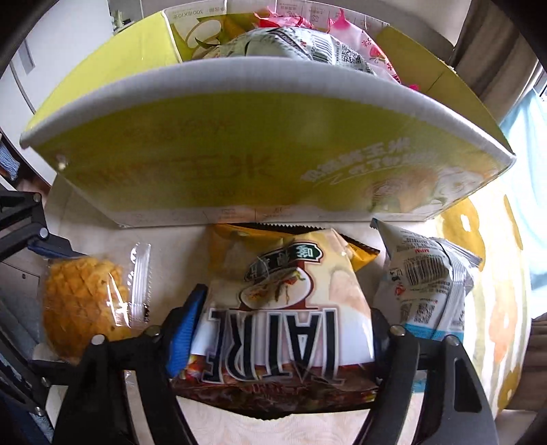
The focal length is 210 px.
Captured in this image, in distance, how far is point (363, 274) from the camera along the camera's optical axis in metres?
0.15

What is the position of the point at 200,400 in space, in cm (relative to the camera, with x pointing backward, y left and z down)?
(-6.1, 3.0, 6.8)

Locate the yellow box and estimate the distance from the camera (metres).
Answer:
(239,160), 0.079 metres

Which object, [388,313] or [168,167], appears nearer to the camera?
[168,167]

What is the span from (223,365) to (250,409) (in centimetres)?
2.3

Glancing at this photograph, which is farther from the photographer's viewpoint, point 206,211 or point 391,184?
point 206,211

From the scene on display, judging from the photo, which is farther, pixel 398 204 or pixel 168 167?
pixel 398 204

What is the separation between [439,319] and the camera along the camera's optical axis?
78mm

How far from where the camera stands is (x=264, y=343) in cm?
6.6

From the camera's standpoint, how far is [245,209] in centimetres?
12.6

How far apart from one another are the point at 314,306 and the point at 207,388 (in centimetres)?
5.4

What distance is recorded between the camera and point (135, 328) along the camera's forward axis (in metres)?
0.12

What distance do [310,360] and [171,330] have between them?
0.06 metres

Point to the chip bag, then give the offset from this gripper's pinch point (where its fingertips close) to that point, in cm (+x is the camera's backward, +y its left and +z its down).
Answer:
(283, 314), offset (5.7, -0.2, -0.7)

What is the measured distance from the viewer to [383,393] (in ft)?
0.14

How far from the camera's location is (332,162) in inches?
3.24

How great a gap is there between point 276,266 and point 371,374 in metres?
0.06

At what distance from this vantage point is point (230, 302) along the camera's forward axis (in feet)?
0.27

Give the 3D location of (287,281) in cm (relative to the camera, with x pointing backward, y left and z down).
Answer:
(-7.9, -0.5, 1.8)
